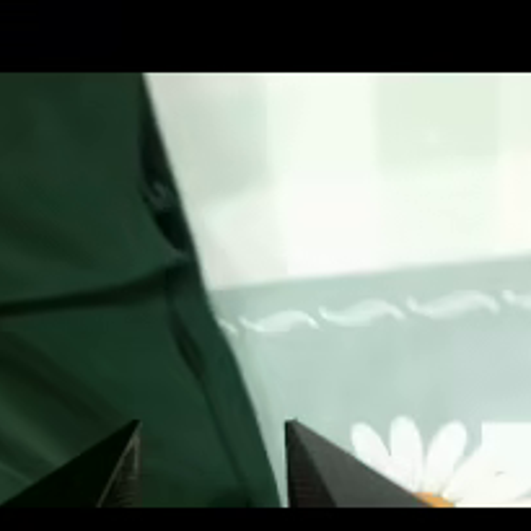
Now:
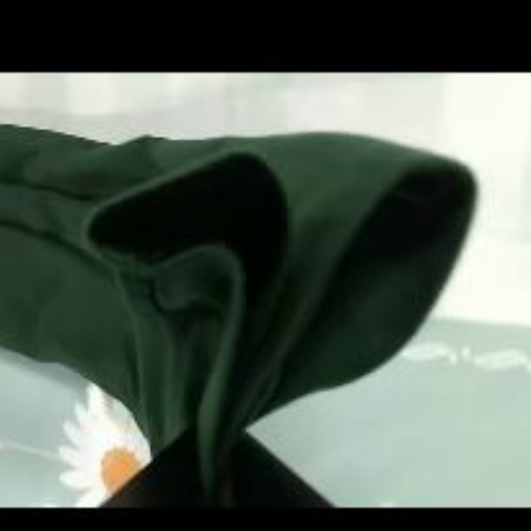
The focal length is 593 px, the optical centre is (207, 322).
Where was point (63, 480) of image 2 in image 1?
out of view
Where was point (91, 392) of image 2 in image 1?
out of view
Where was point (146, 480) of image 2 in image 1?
on the gripper
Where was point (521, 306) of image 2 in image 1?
[224, 267]
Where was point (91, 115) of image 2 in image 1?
out of view
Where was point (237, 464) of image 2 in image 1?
on the gripper
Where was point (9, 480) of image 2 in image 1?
out of view
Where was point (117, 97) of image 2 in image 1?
out of view
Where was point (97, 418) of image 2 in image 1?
out of view
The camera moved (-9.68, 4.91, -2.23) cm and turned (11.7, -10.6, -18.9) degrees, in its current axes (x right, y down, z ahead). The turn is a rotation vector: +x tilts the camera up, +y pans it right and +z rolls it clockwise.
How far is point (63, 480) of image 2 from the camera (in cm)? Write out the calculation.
In image 1: out of view, so can't triangulate
Estimated depth: about 45.2 cm
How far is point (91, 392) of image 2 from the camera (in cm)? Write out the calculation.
In image 1: out of view, so can't triangulate
Estimated depth: about 42.5 cm
